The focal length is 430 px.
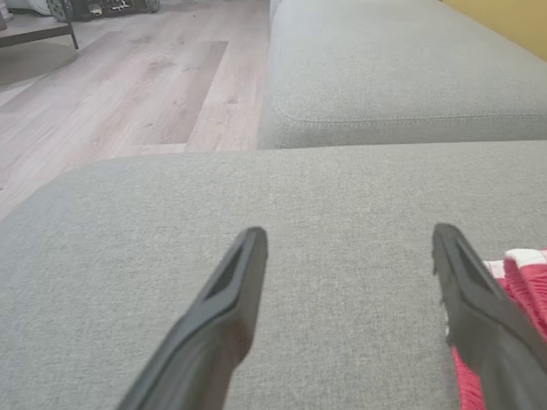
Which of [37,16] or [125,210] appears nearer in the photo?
[125,210]

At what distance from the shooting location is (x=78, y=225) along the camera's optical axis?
0.372 metres

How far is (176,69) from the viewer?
1.924 meters

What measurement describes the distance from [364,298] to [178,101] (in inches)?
57.68

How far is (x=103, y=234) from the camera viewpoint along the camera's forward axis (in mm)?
354

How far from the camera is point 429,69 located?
0.664 meters

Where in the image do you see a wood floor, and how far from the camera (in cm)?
(9,113), 159.8 cm

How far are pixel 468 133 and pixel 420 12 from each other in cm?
58.6

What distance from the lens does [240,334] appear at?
3.19 inches

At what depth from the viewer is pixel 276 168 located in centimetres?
41.8

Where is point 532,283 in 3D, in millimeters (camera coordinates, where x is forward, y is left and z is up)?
(181, -121, -37)

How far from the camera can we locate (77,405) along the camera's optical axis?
9.11 inches

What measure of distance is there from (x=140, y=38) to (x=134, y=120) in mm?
1170

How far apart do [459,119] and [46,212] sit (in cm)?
51.5

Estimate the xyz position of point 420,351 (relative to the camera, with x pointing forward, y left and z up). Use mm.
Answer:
(222, -80, -80)

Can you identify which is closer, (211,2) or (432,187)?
(432,187)

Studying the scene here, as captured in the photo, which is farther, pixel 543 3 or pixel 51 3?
pixel 51 3

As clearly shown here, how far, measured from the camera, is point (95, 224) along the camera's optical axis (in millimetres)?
367
